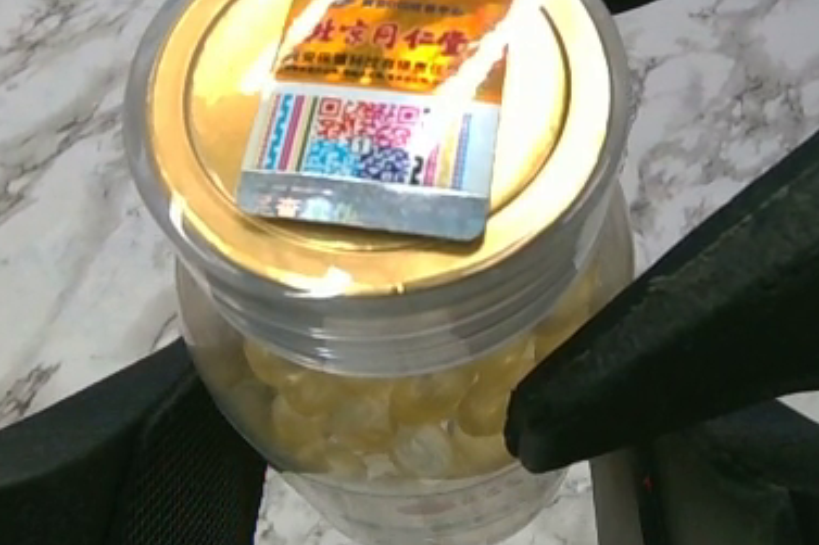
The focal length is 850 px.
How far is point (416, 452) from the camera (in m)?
0.084
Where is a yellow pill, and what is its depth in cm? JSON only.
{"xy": [426, 398], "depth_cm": 7.9}
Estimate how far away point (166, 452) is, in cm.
8.8
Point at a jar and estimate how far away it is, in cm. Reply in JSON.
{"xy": [376, 279], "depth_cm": 5.5}
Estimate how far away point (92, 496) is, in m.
0.071
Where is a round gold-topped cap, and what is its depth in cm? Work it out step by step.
Pixel: (213, 64)
Endpoints: (151, 152), (604, 51)
Size in the image = √((604 − 151)² + (152 − 51)²) = 464 px
Real size ≈ 3.5 cm
Depth = focal length × real size ÷ size in the image = 850 × 3.5 ÷ 464 = 6.4 cm
